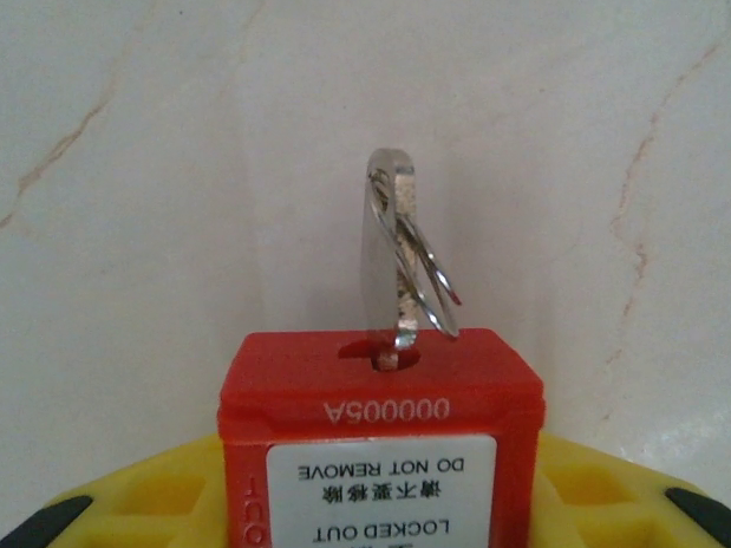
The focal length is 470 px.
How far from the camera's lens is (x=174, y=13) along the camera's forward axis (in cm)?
8.7

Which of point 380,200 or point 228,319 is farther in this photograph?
point 228,319

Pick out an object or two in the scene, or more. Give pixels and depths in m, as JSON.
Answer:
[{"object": "silver key", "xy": [389, 255], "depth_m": 0.066}, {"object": "red padlock", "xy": [380, 444], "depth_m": 0.059}]

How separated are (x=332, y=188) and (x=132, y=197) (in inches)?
1.57

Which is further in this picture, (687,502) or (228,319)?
(228,319)

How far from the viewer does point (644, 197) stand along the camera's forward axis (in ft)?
0.279

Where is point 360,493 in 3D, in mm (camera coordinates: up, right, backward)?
(-28, -1, -60)

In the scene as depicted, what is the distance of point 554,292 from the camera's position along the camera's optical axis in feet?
0.289

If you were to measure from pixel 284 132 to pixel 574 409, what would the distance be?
7.8cm

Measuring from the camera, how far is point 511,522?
0.206 feet

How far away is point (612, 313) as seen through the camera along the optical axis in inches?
3.46

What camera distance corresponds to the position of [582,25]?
0.082m

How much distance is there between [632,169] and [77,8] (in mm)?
109

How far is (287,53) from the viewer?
0.086 meters

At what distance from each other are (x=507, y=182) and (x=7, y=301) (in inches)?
4.08

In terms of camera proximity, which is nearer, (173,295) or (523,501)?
(523,501)

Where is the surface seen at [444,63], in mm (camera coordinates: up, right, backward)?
(39, 15, -85)

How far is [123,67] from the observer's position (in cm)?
8.9
